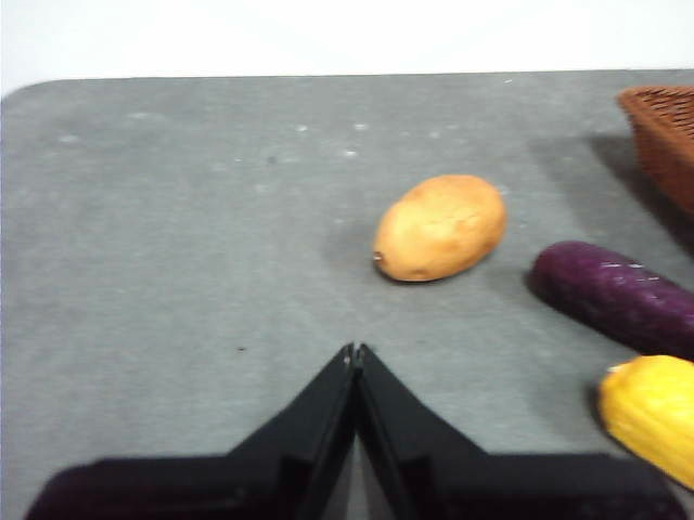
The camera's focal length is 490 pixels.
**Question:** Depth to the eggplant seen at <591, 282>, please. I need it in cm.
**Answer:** 27.5

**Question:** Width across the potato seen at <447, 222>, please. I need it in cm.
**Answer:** 5.9

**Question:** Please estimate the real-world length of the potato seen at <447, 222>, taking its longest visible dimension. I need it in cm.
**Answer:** 9.0

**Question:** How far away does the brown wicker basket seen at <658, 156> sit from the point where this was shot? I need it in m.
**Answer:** 0.392

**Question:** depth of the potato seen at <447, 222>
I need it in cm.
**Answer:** 29.1

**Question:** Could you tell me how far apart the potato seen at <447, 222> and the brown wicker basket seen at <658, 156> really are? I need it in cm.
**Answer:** 22.0

